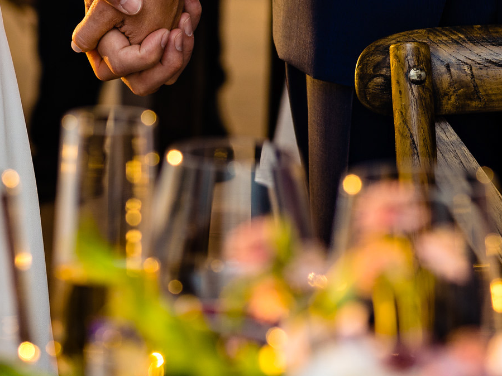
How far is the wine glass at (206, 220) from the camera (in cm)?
146.1
